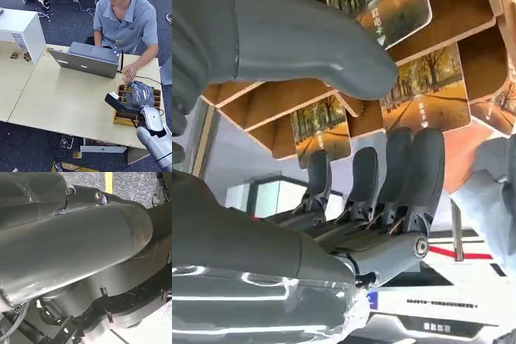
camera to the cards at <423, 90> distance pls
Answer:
Maybe 0.174 m.
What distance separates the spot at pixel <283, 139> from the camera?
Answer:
Approximately 0.271 m.
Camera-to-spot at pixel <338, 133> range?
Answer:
About 0.222 m.
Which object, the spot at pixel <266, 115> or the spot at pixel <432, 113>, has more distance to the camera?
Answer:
The spot at pixel <266, 115>, by depth.
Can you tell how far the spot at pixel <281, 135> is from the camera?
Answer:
I'd estimate 0.274 m.
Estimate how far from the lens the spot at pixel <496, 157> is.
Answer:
0.657 m.
